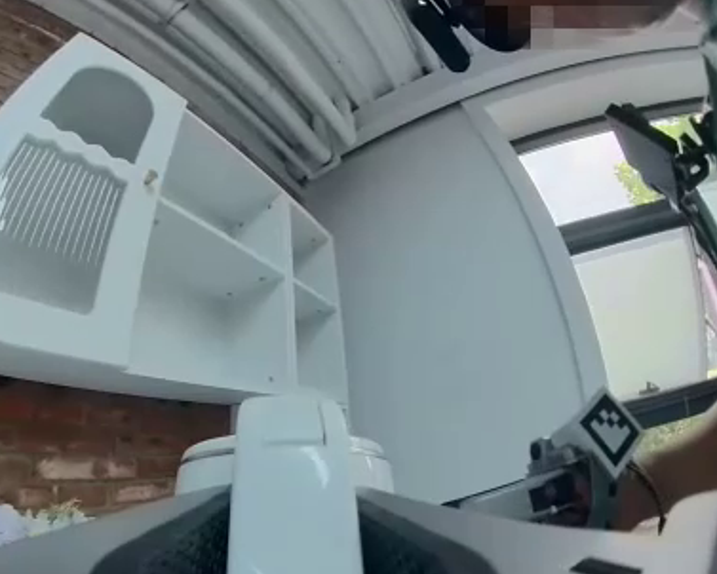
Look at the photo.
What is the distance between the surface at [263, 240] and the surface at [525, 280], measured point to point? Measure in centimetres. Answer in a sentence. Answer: The surface at [263, 240] and the surface at [525, 280] are 99.7 cm apart.
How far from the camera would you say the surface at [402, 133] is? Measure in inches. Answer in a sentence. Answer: The range from the camera to the surface at [402, 133] is 68.2 in.
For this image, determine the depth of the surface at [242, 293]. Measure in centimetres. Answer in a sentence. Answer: The camera sees the surface at [242, 293] at a depth of 80.8 cm.
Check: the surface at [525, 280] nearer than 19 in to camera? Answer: nope
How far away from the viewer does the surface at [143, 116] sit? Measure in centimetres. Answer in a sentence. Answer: In this image, the depth of the surface at [143, 116] is roughly 45.9 cm.
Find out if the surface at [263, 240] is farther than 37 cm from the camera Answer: yep
